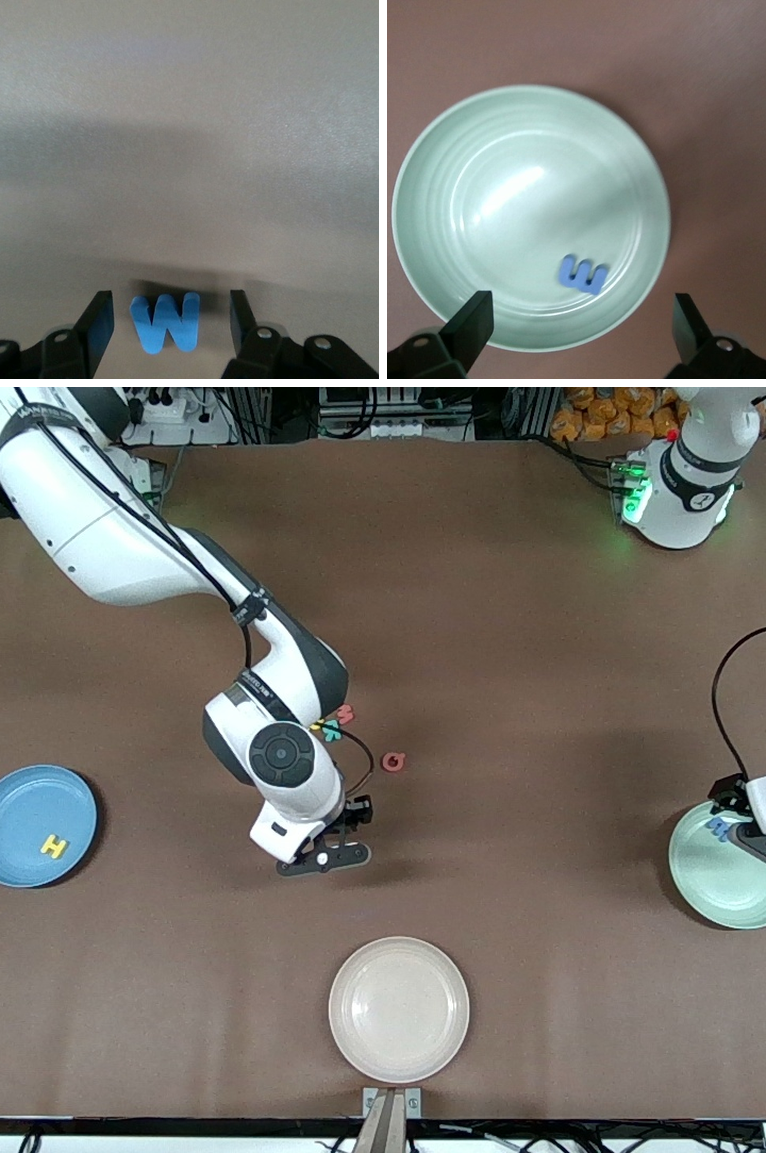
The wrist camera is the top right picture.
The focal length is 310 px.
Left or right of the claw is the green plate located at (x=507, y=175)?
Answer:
left
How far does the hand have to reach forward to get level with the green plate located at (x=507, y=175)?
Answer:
about 79 millimeters
